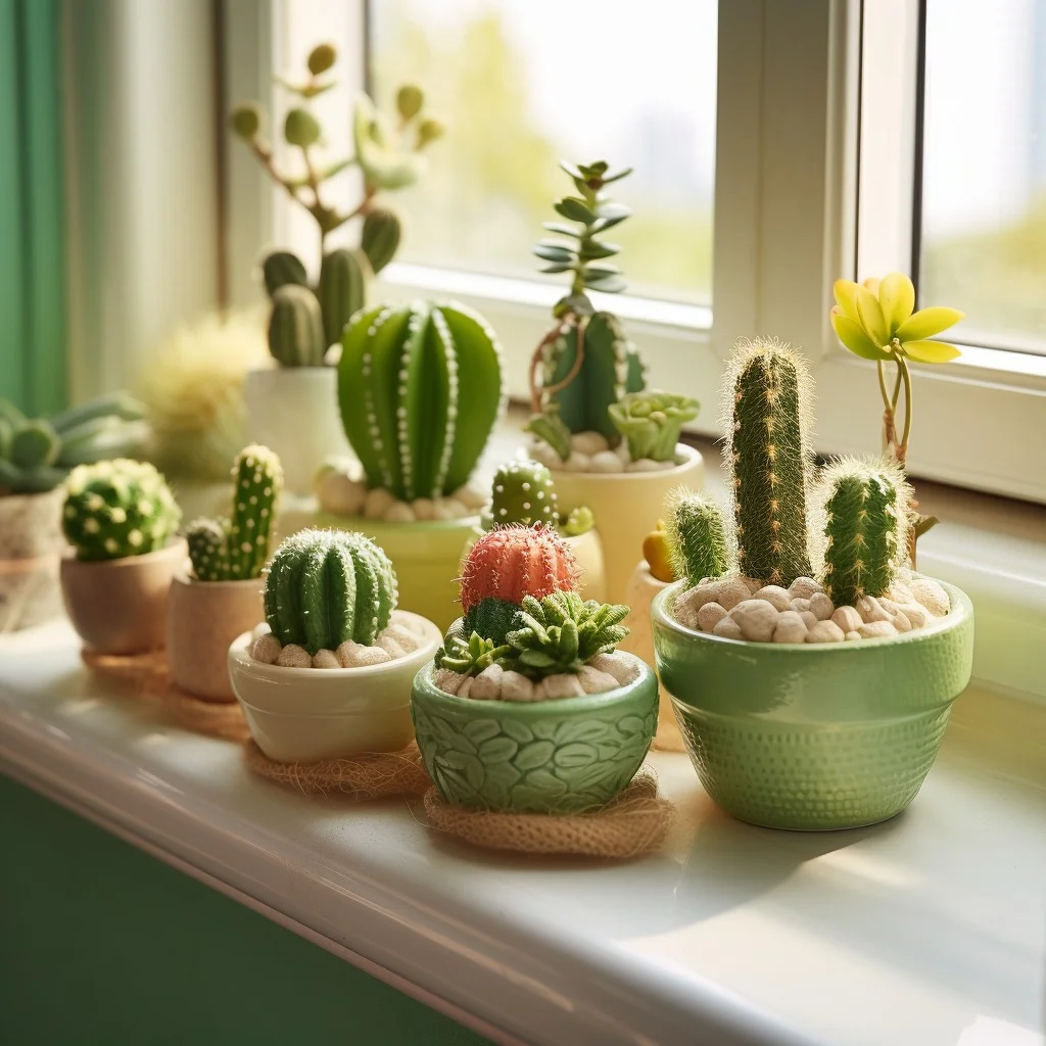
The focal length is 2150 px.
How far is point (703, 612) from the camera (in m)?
0.879
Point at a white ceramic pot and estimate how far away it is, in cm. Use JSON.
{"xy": [329, 703], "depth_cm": 93.1}
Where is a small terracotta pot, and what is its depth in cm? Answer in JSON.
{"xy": [208, 630], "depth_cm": 103.6}
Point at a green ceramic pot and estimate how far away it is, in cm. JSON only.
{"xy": [815, 716], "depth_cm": 84.8}
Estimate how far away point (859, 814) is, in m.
0.879
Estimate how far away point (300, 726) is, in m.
0.940
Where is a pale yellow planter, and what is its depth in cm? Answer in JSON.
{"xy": [625, 511], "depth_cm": 103.6}
